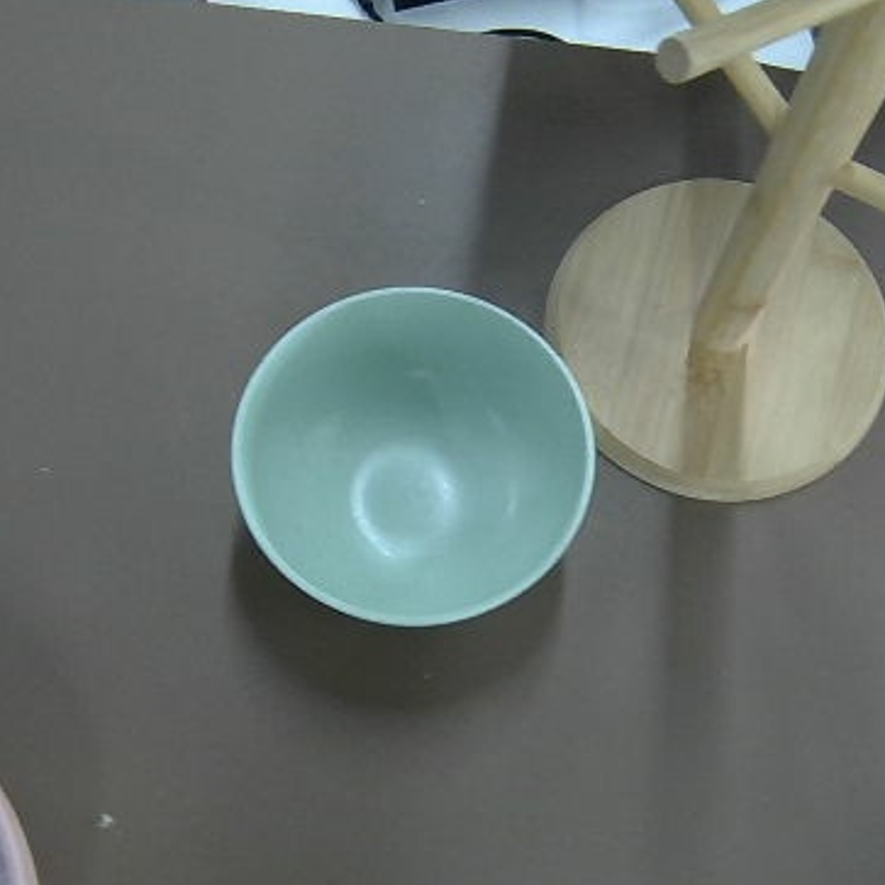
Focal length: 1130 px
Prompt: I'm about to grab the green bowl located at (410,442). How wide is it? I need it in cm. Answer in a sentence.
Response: The green bowl located at (410,442) measures 13.3 centimeters across.

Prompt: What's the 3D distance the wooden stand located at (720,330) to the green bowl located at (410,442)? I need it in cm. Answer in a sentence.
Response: Taking depth into account, the wooden stand located at (720,330) and the green bowl located at (410,442) are 13.5 centimeters apart.

